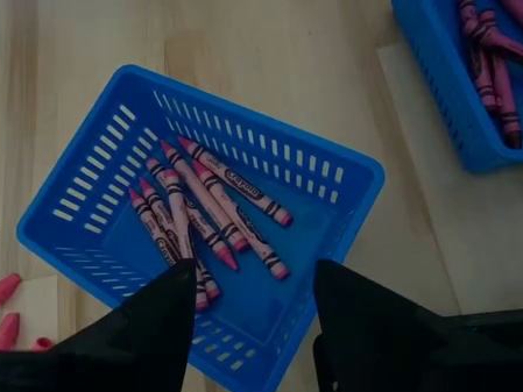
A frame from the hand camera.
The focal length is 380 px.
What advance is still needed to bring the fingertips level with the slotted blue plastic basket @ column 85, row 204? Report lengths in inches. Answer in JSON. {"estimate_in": 4.5}
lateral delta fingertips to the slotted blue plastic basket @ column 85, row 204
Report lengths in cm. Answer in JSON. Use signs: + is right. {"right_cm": -9.5}
